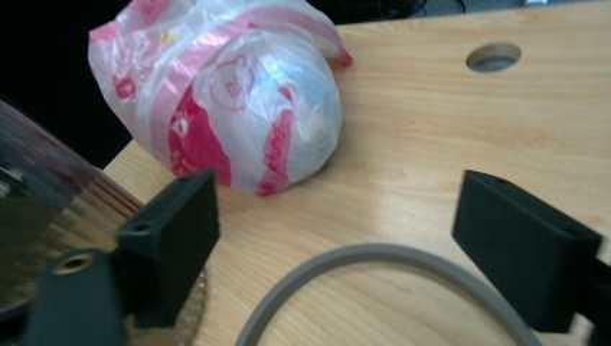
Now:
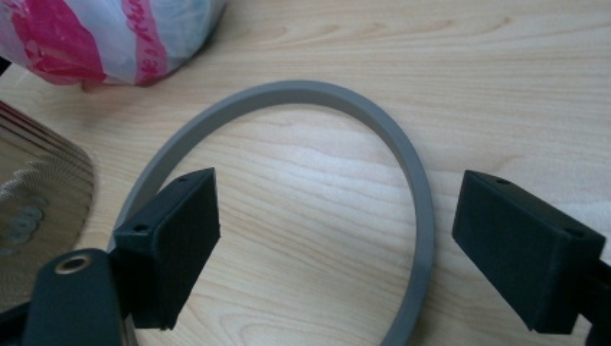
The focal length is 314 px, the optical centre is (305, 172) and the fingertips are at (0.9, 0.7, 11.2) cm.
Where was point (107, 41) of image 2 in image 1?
[240, 166]
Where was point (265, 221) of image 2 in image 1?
out of view
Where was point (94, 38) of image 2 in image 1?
[230, 162]
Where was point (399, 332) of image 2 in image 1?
out of view
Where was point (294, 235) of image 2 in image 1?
out of view
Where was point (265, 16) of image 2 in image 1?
[382, 151]
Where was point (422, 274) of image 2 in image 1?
out of view
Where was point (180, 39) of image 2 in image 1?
[303, 170]
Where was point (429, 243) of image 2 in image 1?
out of view
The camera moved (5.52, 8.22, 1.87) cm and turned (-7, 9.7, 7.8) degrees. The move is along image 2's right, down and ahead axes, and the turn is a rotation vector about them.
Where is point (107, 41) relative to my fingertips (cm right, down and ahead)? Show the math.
Same point in image 1: (240, 166)
Lens distortion: small
Without the rotation = (240, 166) rotated by (7, -9.7, -7.8) degrees = (178, 139)
Shift in y = 139 - 41 = 98 px
Pixels from centre = 139 - 172 = -33 px
Depth = (focal length * move down - pixels from centre * move ahead) / shift = (314 * 8.22 - (-33) * 1.87) / 98 = (2581.08 - (-61.71)) / 98 = 2642.79 / 98 = 27.0 cm
Right of the camera ≈ -17.2 cm
Down from the camera ≈ -11.4 cm
Offset = (right, down, depth) - fingertips = (-17.2, -11.4, 27.0) - (0.9, 0.7, 11.2) = (-18.1, -12.1, 15.8) cm
Between the fingers? no
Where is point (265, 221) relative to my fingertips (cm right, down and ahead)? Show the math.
Same point in image 1: out of view, so can't triangulate
Depth by eye ≈ 19.3 cm
Right of the camera = (x - centre x) * depth / focal length = (265 - 305) * 19.3 / 314 = -2.5 cm
Down from the camera = (y - centre y) * depth / focal length = (221 - 172) * 19.3 / 314 = 3.0 cm
Offset = (right, down, depth) - fingertips = (-2.5, 3.0, 19.3) - (0.9, 0.7, 11.2) = (-3.4, 2.3, 8.1) cm
Between the fingers? no
